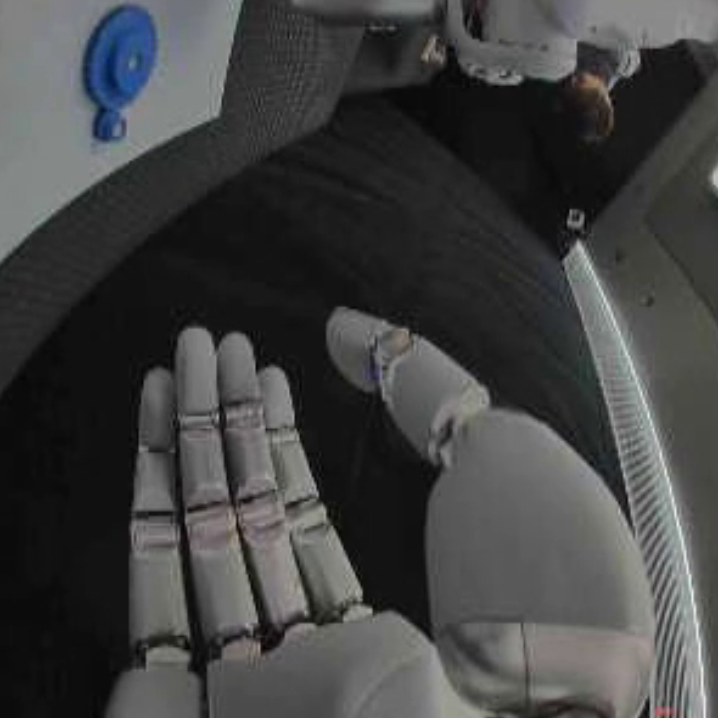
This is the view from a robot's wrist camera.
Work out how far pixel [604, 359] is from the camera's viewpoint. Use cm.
163 cm
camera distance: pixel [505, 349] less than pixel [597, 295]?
yes
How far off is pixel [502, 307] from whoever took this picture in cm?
144 cm
